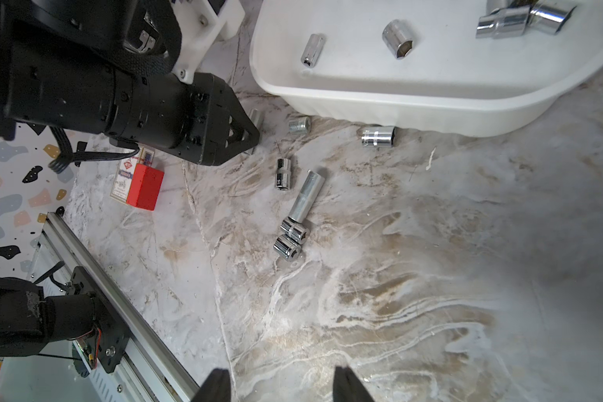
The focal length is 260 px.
> What's the camera's distance to the red block in mm? Just the number.
385
> I need the length of the red block. Measure in mm. Just the number.
58
